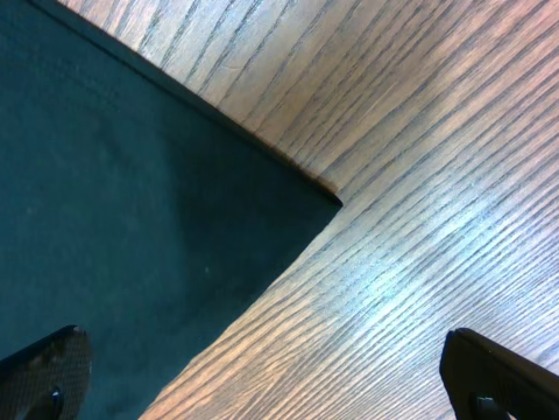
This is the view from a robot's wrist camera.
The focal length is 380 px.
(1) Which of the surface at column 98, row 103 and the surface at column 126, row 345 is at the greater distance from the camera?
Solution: The surface at column 126, row 345
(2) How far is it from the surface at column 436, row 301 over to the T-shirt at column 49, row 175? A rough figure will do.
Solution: 8in
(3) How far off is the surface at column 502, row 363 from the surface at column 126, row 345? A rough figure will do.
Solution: 8in
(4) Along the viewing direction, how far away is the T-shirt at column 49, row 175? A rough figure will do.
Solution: 7in
